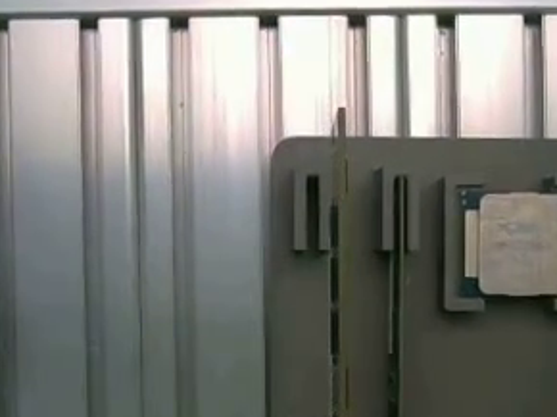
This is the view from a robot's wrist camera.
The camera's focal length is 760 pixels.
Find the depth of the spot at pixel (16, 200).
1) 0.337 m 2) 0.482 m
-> 1)
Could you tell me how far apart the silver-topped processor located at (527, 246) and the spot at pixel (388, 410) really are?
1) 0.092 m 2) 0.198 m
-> 1)
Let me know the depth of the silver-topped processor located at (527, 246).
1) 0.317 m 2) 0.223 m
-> 1)
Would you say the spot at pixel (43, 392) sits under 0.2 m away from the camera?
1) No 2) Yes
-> 1)
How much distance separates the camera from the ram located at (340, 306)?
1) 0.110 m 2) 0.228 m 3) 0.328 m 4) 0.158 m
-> 3)
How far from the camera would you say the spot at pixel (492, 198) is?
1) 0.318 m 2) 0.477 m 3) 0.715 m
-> 1)
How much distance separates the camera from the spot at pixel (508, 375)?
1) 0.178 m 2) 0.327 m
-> 2)
